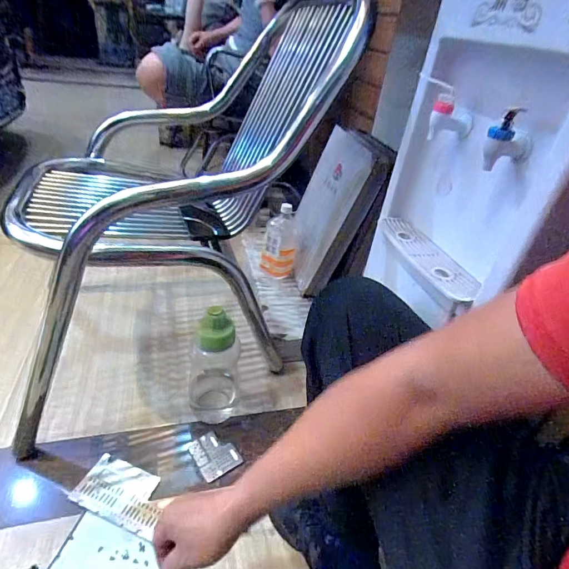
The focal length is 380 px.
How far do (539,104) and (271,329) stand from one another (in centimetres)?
71.8

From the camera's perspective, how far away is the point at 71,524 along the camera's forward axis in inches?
25.33

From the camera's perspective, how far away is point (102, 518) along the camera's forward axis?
2.145 feet

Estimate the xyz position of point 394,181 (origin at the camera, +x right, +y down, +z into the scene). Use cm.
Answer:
(18.1, -16.9, 62.7)

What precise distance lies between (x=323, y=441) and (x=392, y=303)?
209mm

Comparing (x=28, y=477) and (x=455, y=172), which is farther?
(x=28, y=477)

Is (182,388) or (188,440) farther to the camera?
(182,388)

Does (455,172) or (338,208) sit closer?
(455,172)

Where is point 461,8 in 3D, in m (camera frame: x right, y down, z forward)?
(0.212, -0.331, 0.458)

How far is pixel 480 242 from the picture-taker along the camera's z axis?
1.636 feet

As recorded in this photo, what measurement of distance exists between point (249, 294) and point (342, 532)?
0.436 meters

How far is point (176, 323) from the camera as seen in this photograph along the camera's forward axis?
107.7cm

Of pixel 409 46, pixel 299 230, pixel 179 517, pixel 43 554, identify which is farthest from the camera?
pixel 409 46

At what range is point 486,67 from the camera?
0.460 meters

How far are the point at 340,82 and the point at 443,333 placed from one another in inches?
17.53

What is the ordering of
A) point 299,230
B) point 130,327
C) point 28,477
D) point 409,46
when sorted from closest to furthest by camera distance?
point 28,477
point 130,327
point 299,230
point 409,46

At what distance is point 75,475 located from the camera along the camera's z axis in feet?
2.344

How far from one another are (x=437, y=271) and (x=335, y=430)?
0.276m

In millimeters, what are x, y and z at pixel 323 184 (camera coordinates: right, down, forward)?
(118, -303, 1153)

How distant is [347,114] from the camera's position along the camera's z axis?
52.95 inches

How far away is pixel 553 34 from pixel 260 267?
91.8 cm

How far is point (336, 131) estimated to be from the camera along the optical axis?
117.9 centimetres

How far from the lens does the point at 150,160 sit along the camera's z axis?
2531 mm
